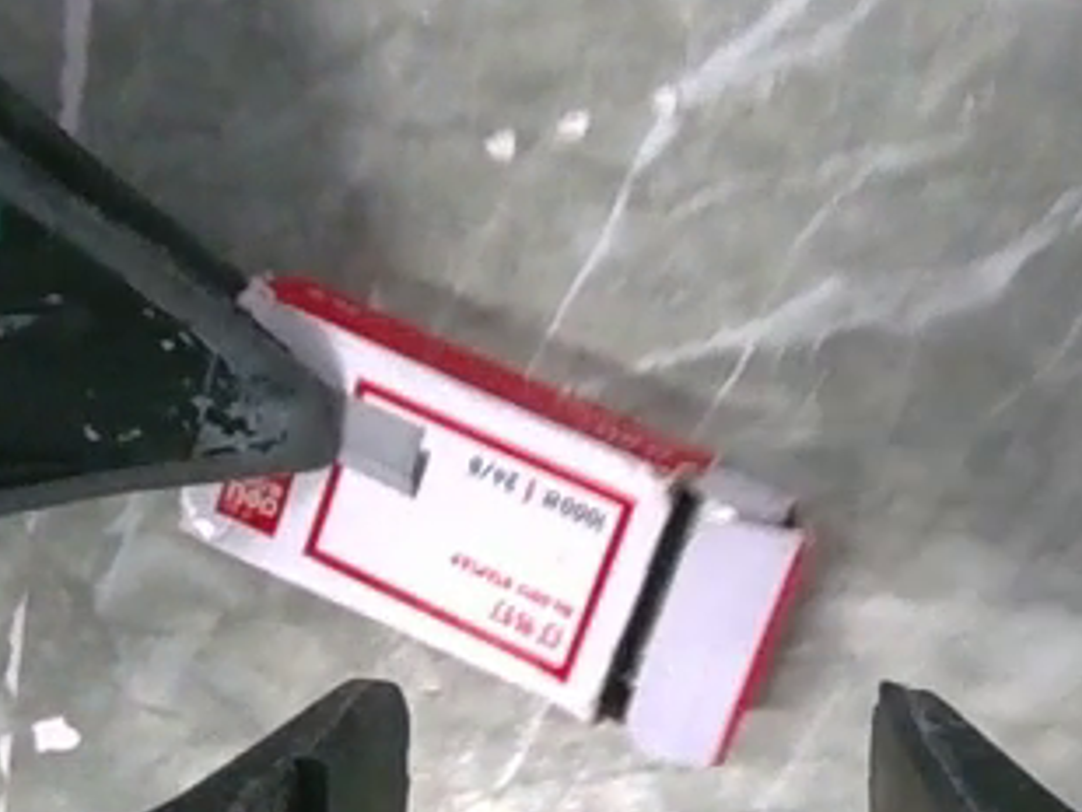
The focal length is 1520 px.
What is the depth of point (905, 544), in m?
0.21
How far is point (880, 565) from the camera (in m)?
0.21
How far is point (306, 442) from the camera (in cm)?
20.5
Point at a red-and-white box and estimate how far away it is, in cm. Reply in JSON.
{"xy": [551, 540], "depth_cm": 20.2}
